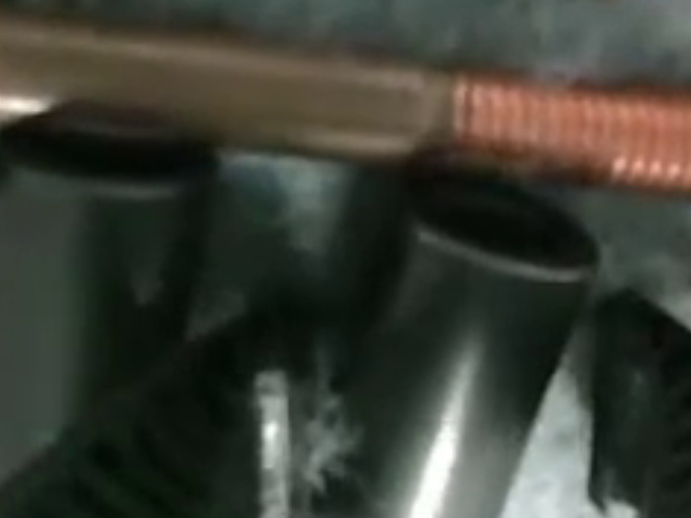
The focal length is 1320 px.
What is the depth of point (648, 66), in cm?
10.8
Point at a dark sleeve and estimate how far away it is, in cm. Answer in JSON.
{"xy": [442, 416], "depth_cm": 10.4}
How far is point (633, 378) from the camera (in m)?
0.106
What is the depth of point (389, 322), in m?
0.104
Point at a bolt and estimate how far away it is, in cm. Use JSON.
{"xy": [301, 92], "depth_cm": 10.2}
